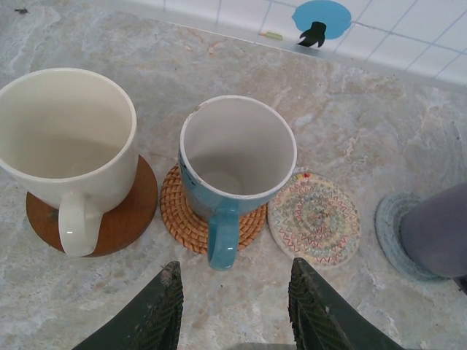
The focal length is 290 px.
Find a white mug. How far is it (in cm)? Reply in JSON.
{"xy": [68, 119], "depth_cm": 21.0}
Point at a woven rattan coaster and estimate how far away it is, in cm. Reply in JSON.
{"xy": [187, 227], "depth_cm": 26.8}
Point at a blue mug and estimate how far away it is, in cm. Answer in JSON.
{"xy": [237, 151], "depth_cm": 25.8}
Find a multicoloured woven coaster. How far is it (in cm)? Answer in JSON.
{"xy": [314, 219], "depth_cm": 30.2}
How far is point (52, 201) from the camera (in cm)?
17.9
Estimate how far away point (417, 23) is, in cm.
42.6
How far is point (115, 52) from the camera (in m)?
0.346
